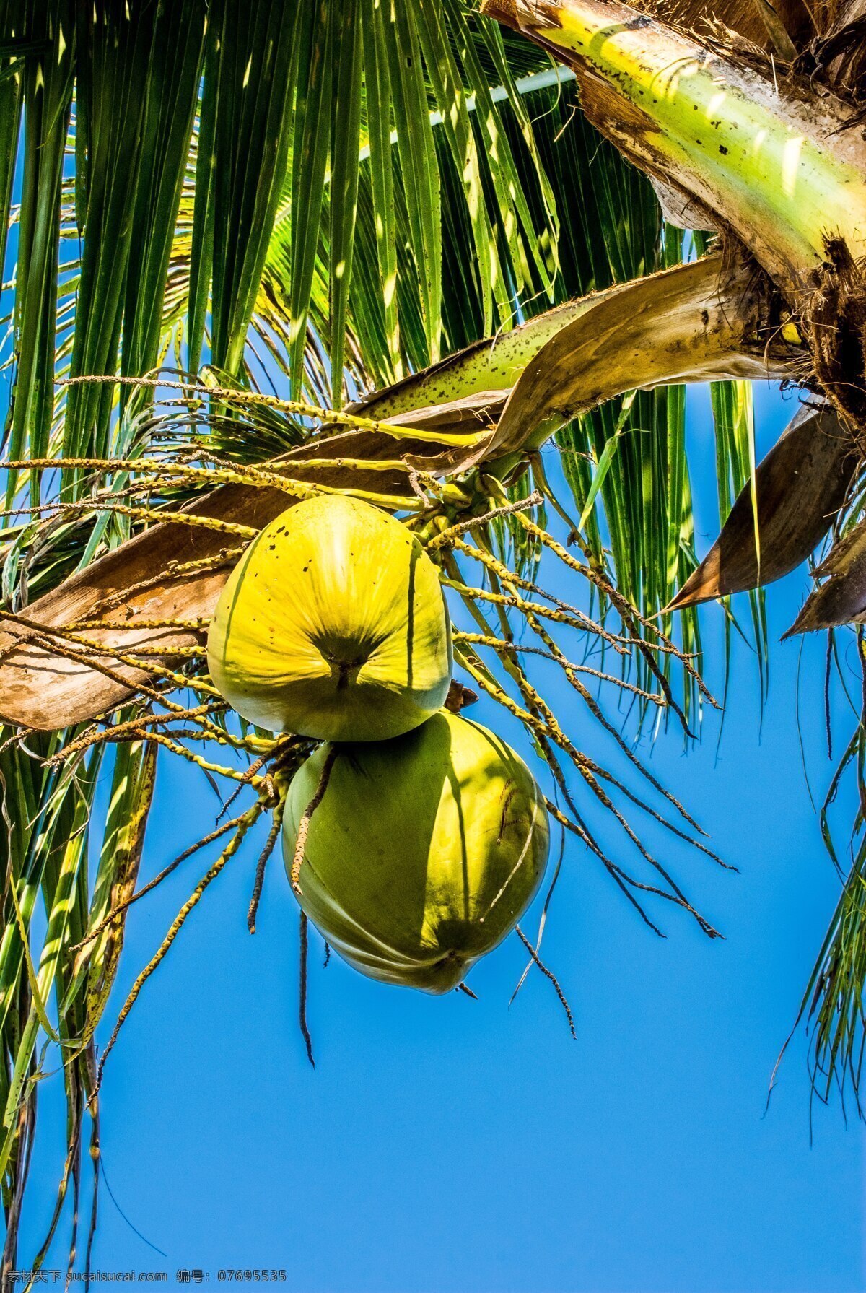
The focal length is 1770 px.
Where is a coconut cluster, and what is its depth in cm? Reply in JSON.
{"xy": [383, 748], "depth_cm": 128.5}
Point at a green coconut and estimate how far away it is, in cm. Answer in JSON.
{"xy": [418, 848], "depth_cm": 125.2}
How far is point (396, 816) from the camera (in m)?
1.26
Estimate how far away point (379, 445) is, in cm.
147.9
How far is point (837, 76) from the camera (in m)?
1.35
